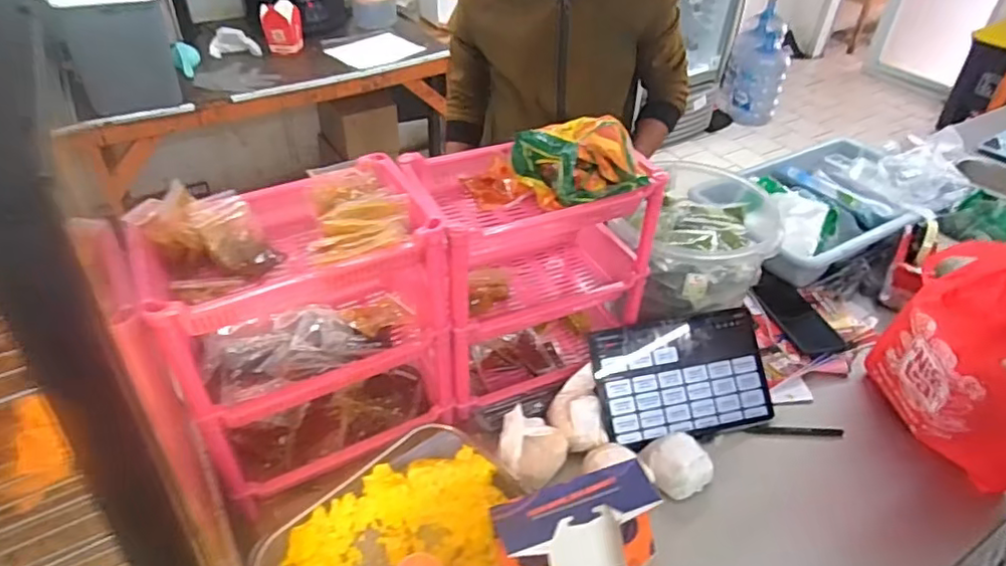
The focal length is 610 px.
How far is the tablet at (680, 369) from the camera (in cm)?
85.8
